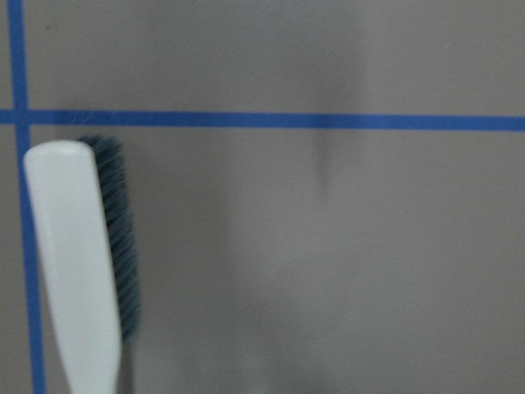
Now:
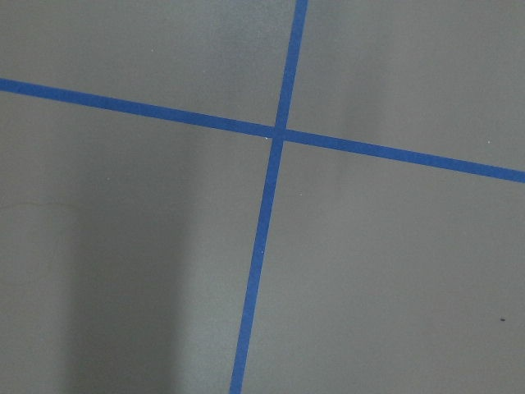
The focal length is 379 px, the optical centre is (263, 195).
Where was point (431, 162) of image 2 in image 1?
out of view
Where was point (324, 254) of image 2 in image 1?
out of view
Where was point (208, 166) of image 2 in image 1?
[504, 179]
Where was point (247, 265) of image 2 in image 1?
out of view
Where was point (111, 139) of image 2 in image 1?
[392, 167]
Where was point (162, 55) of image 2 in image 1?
[443, 55]
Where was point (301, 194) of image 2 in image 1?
out of view
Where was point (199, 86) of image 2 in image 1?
[489, 86]
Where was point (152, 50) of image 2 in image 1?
[430, 51]
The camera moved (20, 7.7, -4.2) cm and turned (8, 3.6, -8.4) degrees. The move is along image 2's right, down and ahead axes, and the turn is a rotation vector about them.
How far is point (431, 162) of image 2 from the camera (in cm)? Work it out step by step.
Match in image 1: out of view, so can't triangulate
Depth by eye ≈ 33.6 cm
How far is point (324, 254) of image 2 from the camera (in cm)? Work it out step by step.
Match in image 1: out of view, so can't triangulate
Depth by eye ≈ 33.2 cm
